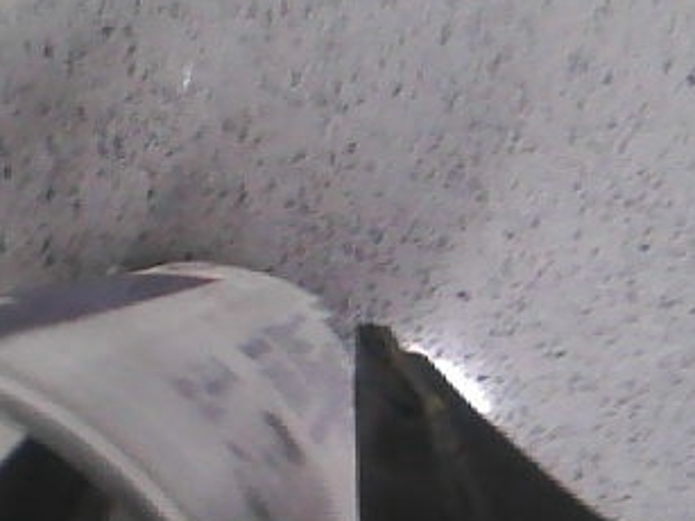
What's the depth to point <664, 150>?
12.0 in.
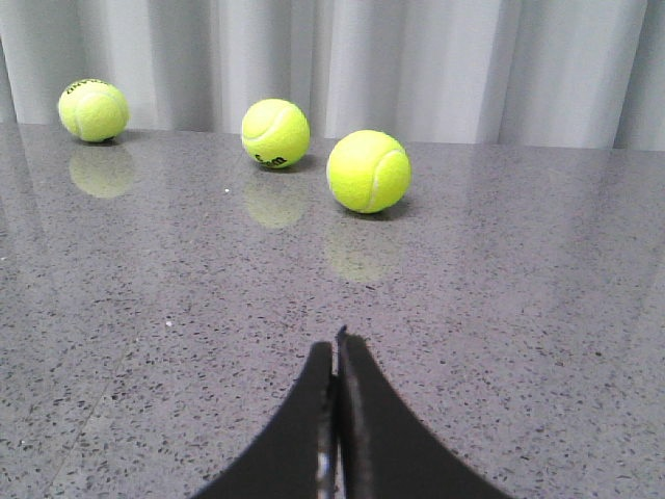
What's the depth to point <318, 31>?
24.1 in.
